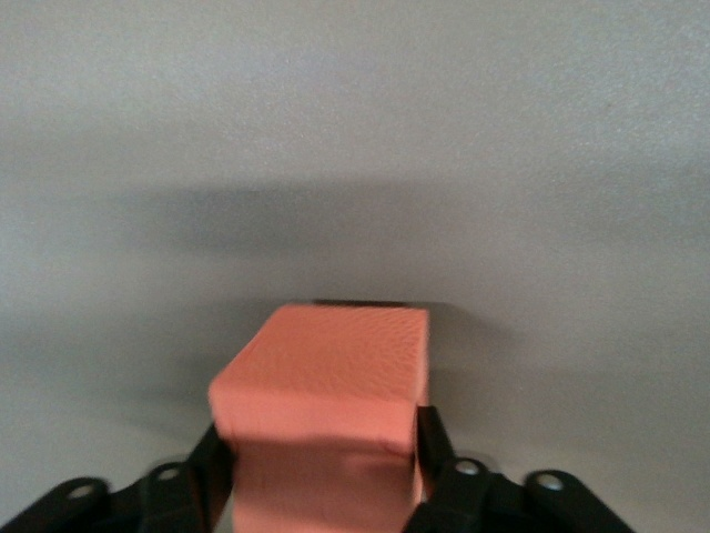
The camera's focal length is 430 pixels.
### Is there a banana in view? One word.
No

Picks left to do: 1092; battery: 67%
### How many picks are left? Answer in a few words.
1092 picks

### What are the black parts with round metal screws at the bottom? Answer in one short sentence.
They are the fingers of a gripper.

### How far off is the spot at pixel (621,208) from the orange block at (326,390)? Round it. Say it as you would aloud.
Thirteen centimetres

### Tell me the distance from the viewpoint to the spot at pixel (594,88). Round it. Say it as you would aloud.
Fifteen centimetres

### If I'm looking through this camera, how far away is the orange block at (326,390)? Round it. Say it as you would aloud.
Thirteen centimetres

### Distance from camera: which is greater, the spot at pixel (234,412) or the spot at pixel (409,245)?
The spot at pixel (409,245)

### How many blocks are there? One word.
One

